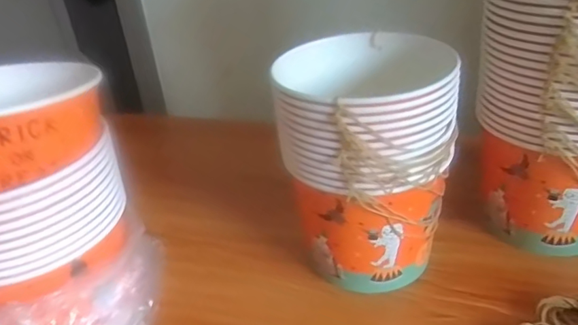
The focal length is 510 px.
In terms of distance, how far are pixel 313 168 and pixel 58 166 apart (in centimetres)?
20.1

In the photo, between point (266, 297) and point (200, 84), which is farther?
point (200, 84)

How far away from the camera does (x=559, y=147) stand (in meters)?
0.458

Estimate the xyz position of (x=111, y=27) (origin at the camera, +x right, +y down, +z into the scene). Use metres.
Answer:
(-0.382, -0.291, 1.111)

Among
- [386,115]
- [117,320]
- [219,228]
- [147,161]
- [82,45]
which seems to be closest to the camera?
[386,115]

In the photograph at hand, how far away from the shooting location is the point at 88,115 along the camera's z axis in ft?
1.299

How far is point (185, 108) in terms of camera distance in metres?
1.196

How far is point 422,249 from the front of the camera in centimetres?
50.7

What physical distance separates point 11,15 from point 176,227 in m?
0.817

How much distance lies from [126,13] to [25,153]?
81.8 cm

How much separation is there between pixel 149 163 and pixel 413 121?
48.7cm

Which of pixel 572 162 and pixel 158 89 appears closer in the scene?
pixel 572 162

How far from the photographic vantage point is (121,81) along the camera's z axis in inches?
45.43

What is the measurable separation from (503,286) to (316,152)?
263 millimetres

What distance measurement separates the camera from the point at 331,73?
1.667 feet

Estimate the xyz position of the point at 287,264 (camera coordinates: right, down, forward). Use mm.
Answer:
(-2, 114, 579)

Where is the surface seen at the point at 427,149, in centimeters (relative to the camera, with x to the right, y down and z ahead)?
(11.5, -1.0, 42.9)

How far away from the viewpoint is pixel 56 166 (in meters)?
0.380

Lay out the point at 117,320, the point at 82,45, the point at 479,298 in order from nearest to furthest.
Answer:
1. the point at 117,320
2. the point at 479,298
3. the point at 82,45

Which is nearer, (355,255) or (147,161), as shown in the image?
(355,255)

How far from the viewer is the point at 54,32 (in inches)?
45.40

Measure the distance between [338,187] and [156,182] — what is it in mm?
388

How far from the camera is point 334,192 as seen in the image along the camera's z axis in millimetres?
439
